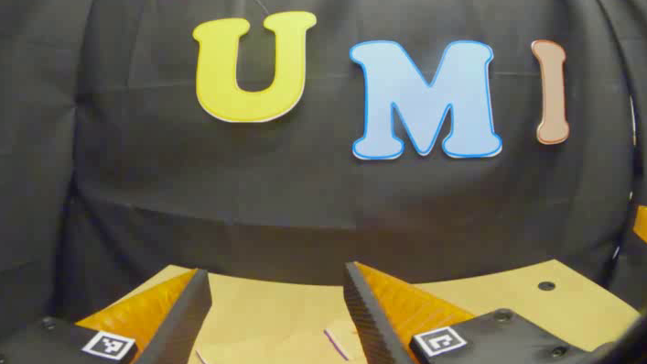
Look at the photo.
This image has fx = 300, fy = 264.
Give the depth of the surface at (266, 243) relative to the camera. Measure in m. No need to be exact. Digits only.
0.74
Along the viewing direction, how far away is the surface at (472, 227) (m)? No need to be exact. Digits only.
0.71
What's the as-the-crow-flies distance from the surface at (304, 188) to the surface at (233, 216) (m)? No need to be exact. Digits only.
0.21
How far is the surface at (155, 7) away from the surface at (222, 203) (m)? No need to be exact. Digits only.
0.76
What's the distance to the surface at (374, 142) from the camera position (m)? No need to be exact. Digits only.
0.68
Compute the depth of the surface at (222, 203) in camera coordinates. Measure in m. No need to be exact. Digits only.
0.74
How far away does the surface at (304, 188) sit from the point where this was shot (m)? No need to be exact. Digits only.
0.71
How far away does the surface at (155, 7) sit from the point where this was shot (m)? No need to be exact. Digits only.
0.67
